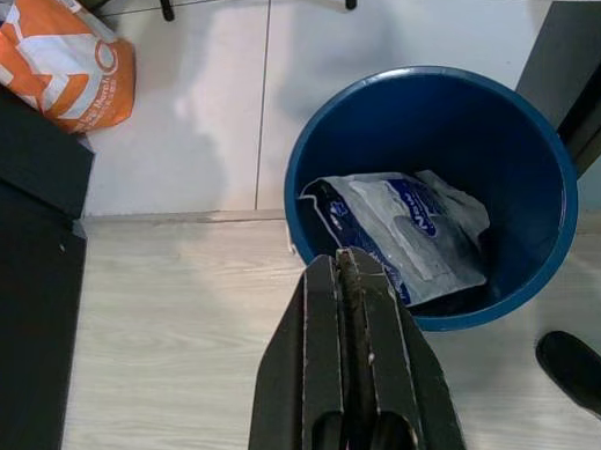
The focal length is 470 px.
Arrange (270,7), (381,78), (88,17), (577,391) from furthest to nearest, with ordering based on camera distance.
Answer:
1. (270,7)
2. (88,17)
3. (577,391)
4. (381,78)

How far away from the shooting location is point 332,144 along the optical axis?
0.59 m

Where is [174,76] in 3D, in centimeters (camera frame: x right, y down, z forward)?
(-26.7, -31.3, 98.1)

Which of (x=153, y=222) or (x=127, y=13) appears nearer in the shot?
(x=153, y=222)

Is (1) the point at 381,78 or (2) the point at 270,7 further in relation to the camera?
(2) the point at 270,7

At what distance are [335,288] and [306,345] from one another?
16 millimetres

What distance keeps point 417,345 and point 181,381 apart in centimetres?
77.5

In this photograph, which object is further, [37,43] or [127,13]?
[127,13]

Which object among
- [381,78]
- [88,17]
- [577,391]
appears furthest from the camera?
[88,17]

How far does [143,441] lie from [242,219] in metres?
0.40

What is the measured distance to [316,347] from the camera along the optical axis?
7.4 cm

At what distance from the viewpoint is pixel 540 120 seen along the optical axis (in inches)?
19.34

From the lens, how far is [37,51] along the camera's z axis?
0.76 m

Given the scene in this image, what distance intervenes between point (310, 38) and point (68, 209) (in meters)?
0.58

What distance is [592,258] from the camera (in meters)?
0.71

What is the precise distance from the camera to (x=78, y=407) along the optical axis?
2.624 feet

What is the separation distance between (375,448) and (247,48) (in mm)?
997

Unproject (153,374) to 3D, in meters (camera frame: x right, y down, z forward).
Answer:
(-0.249, 0.253, 0.792)

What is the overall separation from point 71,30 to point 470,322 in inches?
30.94

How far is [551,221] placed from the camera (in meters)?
0.50

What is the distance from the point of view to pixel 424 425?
64mm

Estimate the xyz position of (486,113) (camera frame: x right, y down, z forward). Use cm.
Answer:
(22.5, -13.4, 55.8)

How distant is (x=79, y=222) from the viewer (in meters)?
0.91
